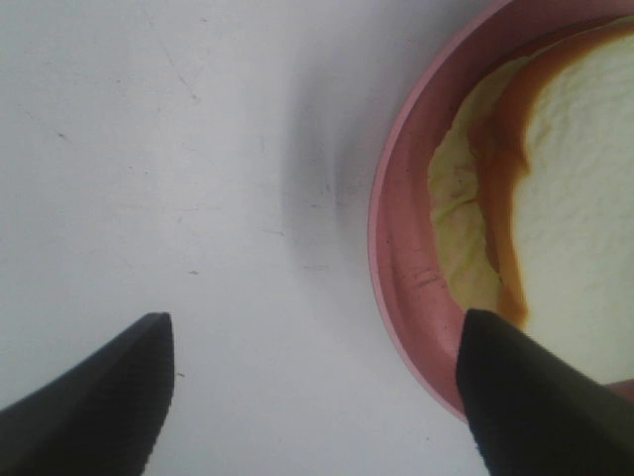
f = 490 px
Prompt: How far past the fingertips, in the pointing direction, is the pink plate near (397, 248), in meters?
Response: 0.098 m

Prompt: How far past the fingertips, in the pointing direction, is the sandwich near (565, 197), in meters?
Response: 0.061 m

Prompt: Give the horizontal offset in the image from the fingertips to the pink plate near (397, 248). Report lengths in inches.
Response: right 1.5 in

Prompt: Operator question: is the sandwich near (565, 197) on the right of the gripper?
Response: yes

